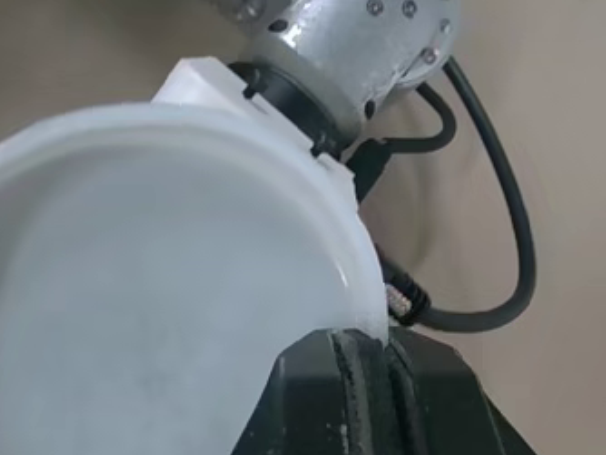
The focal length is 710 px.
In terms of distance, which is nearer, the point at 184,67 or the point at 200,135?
the point at 200,135

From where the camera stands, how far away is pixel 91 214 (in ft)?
0.33

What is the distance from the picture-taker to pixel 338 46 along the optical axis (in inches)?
8.28

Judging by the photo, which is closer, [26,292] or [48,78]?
[26,292]

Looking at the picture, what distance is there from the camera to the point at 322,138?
204 millimetres

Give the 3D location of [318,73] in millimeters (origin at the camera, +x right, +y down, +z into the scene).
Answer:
(4, -44, 207)

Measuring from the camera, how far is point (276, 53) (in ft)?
0.68

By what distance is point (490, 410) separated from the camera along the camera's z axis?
72 mm

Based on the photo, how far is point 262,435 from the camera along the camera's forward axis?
6.8cm

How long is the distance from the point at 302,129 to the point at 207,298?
105mm

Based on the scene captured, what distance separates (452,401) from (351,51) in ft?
0.52

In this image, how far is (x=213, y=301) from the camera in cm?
10.5

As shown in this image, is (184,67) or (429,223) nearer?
(184,67)

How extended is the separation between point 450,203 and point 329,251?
200 millimetres

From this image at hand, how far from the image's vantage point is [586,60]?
339mm

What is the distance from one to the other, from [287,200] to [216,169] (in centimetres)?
1.1

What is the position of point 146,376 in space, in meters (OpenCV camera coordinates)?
(-0.023, 0.022, 0.105)

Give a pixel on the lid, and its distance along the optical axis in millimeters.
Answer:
(107, 394), 103 millimeters
